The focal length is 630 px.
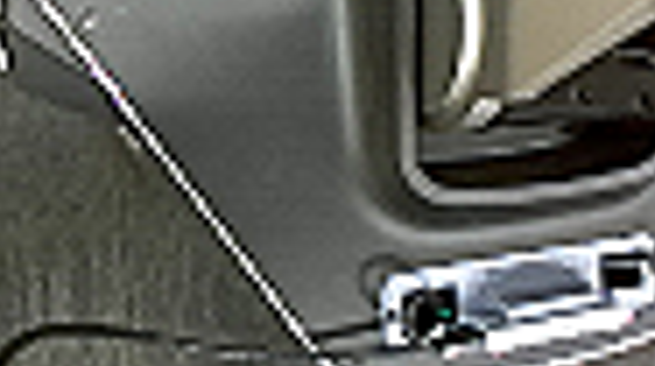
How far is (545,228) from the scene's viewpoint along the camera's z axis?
0.452 metres

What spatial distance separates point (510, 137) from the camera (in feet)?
1.552

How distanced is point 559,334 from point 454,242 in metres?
0.090

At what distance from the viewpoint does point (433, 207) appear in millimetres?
423

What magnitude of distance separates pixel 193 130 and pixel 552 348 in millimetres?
303

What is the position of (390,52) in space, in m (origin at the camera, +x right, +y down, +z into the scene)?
(0.038, -0.078, 0.377)

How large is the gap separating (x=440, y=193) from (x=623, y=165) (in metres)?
0.142

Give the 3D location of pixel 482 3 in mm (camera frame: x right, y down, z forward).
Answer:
(82, -95, 334)

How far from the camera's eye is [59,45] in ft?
1.158

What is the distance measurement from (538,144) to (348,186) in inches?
6.51

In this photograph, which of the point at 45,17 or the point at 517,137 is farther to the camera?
the point at 517,137

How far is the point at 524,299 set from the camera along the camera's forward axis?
0.444 m

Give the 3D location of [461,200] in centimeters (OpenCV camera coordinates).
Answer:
(8.4, 1.1, 40.3)

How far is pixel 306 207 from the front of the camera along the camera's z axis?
39.6 centimetres

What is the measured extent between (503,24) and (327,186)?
5.70 inches

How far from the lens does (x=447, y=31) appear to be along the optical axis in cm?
35.0

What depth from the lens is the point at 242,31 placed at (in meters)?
0.372

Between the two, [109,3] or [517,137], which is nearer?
[109,3]

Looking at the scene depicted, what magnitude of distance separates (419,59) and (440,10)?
35 millimetres

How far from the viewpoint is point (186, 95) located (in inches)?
14.40
